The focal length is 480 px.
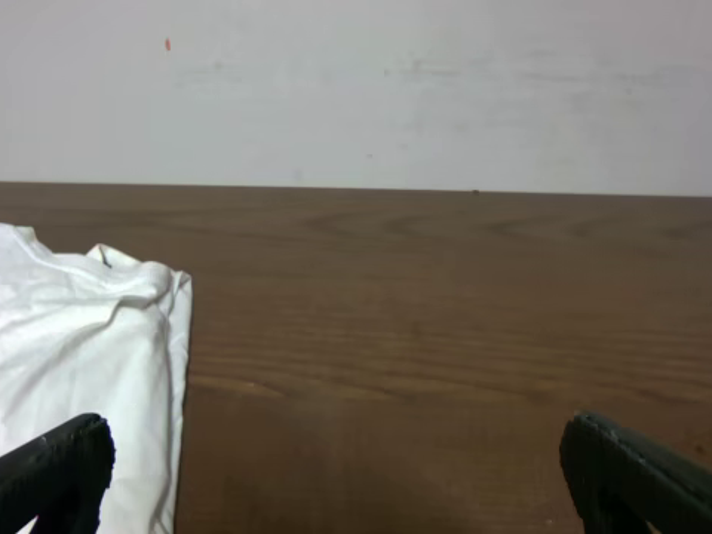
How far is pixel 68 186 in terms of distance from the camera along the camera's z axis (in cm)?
59.2

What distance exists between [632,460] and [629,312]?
384 mm

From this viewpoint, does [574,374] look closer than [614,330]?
Yes

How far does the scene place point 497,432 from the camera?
299 millimetres

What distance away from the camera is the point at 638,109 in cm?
56.8

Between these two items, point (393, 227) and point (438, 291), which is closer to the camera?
point (438, 291)

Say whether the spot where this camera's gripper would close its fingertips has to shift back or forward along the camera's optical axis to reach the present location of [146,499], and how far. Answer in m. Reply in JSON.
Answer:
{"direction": "forward", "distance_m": 0.135}

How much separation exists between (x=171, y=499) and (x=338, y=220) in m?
0.35

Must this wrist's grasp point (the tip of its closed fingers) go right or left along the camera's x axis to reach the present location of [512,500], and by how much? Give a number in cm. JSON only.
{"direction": "right", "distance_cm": 8.8}

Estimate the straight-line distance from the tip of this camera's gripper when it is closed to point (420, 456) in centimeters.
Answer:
20.7

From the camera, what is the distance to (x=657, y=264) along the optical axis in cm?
48.0

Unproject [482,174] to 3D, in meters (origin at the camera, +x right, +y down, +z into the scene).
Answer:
(0.158, -0.116, 0.608)

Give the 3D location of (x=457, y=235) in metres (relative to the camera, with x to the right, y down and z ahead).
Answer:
(0.108, -0.034, 0.520)

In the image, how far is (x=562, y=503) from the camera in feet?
0.85

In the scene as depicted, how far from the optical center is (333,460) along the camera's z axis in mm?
277

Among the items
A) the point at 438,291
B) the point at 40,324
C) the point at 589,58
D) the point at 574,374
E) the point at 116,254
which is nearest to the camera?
the point at 40,324

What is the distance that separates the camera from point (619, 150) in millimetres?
594

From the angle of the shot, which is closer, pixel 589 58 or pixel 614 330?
pixel 614 330

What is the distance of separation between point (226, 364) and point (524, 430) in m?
0.20

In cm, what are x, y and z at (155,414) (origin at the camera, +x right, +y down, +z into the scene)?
(-11.5, 8.4, 27.0)

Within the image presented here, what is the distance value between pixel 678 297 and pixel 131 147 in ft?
2.00

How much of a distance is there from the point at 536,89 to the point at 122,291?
19.02 inches

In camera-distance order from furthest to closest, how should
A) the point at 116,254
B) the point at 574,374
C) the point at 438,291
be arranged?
the point at 438,291
the point at 116,254
the point at 574,374

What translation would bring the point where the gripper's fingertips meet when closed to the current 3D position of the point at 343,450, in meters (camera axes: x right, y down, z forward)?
(-0.004, 0.074, 0.188)

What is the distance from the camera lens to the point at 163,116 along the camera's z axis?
56.4cm

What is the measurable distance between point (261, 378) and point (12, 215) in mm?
394

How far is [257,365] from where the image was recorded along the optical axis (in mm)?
340
